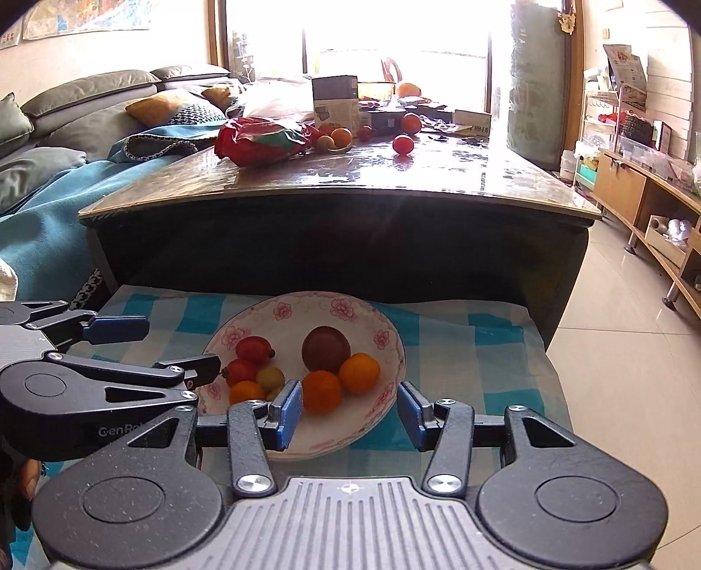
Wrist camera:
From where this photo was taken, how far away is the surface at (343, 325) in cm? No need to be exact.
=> 31 centimeters.
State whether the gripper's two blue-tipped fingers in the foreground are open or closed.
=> Open, with a gap between them
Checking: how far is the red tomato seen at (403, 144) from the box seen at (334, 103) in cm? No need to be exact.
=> 23 centimeters.
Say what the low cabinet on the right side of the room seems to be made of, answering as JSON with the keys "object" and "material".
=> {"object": "low cabinet", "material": "wood"}
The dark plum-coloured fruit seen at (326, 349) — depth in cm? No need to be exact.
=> 25 centimeters.
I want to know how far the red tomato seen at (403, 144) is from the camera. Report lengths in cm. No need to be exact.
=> 37 centimeters.
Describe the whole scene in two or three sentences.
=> A black gripper reaches toward a flower-patterned plate of red, orange and dark round produce on a blue-and-white checked cloth. Behind it is a cluttered table holding a red bag, boxes and more round produce, in front of a bright window. A grey sofa with cushions is on the left, and a wooden cabinet stands on a tiled floor on the right.
